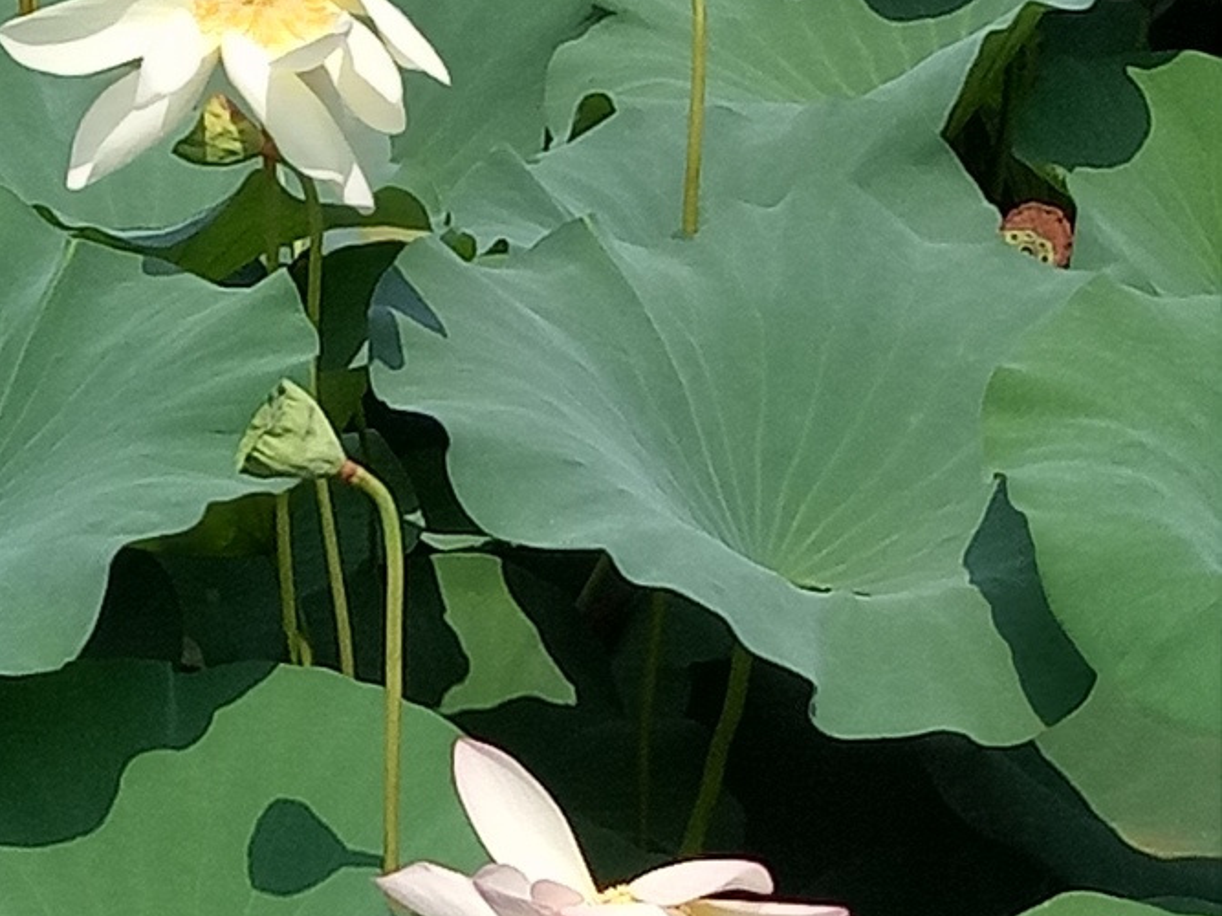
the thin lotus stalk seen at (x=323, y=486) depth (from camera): 2174 mm.
